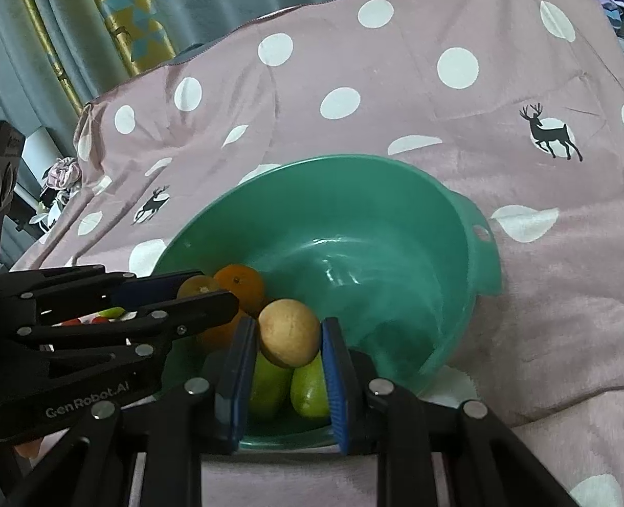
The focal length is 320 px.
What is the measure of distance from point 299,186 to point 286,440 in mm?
192

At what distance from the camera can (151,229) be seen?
397 millimetres

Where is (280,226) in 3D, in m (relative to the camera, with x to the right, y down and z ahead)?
(-0.027, -0.023, 0.266)

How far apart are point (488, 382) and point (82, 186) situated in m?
0.900

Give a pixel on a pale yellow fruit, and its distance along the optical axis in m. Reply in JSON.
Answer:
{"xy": [289, 331], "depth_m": 0.107}

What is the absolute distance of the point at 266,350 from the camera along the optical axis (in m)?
0.109

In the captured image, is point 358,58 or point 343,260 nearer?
point 343,260

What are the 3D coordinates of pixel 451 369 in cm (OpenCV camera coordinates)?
(8.6, 7.1, 17.0)

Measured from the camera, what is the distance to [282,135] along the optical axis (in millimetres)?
466

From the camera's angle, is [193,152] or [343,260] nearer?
[343,260]

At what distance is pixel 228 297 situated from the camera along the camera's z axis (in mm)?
156

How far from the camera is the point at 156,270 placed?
0.205 metres

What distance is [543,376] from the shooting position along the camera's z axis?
0.144 m

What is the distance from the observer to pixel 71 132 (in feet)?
3.319

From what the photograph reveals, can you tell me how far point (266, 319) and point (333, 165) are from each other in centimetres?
15.3

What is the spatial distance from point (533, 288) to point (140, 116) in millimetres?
748

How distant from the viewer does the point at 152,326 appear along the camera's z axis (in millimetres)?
111

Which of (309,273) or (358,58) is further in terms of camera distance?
(358,58)
